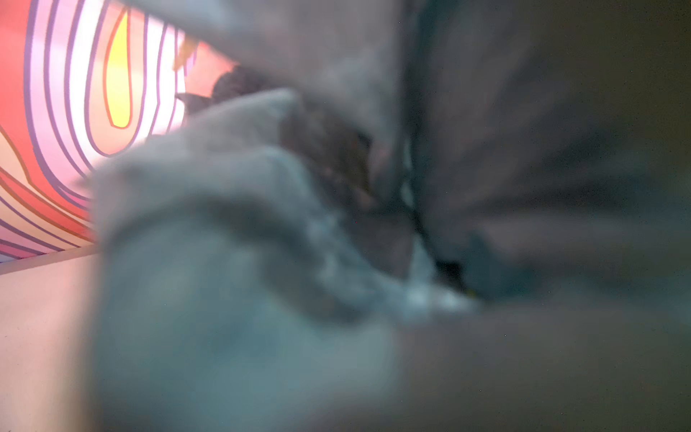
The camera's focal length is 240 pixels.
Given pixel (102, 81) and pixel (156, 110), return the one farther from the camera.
pixel (156, 110)
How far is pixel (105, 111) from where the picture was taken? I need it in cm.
~32.4 cm
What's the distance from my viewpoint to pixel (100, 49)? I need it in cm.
~29.2 cm
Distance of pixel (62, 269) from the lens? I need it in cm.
~32.7 cm
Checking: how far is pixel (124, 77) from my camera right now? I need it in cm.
~32.2 cm
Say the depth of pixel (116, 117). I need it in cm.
~33.6 cm
